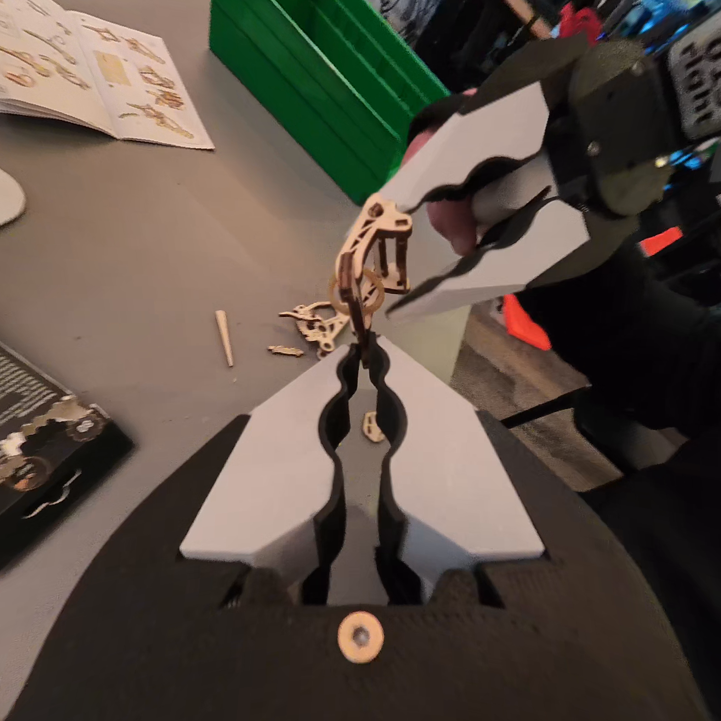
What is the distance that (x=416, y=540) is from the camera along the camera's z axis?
0.217ft

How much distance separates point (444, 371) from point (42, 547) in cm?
37.8

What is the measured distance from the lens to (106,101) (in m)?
0.36

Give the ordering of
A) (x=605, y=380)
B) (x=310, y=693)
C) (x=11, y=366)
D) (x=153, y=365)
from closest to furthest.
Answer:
(x=310, y=693), (x=11, y=366), (x=153, y=365), (x=605, y=380)

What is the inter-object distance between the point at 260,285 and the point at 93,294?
0.13m

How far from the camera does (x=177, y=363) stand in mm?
289

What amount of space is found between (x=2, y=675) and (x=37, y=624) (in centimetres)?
2.2

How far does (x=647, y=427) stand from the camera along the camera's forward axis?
1.300 feet

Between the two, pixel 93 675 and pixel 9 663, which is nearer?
pixel 93 675

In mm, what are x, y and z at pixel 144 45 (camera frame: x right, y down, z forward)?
(-234, -340, 425)

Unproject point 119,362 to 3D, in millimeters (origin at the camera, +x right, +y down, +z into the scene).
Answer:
(-173, 2, 269)

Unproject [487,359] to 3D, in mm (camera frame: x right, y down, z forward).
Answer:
(576, 2, 1671)

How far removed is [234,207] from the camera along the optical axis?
0.39 meters

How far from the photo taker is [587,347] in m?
0.37

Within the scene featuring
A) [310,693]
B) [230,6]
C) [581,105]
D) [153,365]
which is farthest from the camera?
[230,6]

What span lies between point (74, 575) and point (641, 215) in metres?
3.00

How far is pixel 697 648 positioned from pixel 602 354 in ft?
0.79

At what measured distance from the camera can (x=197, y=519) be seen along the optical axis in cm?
6.8

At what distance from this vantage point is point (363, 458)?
1.096ft

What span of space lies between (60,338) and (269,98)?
38.7 cm

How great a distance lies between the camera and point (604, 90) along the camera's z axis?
16.5 centimetres

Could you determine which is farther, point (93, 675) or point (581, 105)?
point (581, 105)

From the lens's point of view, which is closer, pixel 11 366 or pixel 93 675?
pixel 93 675
